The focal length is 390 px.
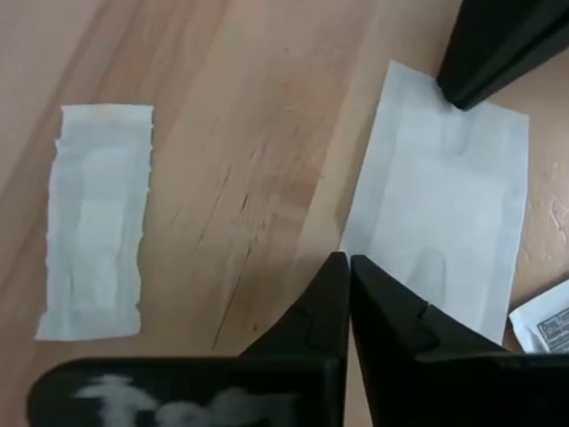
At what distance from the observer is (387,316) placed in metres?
0.071

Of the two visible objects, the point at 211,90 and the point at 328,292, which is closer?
the point at 328,292

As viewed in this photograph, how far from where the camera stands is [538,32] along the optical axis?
96mm

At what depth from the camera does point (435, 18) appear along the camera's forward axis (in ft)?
0.406

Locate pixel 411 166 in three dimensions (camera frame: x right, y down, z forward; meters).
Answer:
(0.043, -0.016, 0.128)

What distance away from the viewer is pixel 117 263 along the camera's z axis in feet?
0.356

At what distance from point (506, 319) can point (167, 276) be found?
10.9 centimetres

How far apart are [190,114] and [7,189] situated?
51 millimetres

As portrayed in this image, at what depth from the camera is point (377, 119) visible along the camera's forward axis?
0.129 m

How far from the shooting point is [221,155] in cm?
11.6

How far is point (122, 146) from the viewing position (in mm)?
114

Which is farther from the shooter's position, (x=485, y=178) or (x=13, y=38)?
(x=485, y=178)

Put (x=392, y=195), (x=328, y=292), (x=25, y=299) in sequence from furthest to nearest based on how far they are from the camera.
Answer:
(x=392, y=195) → (x=25, y=299) → (x=328, y=292)

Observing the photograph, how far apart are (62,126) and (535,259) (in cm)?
15.6

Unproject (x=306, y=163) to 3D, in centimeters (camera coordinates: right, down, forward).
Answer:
(0.8, -1.7, 13.1)

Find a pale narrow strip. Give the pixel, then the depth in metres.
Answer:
(96, 220), 0.110 metres

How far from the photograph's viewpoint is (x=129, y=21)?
116 mm
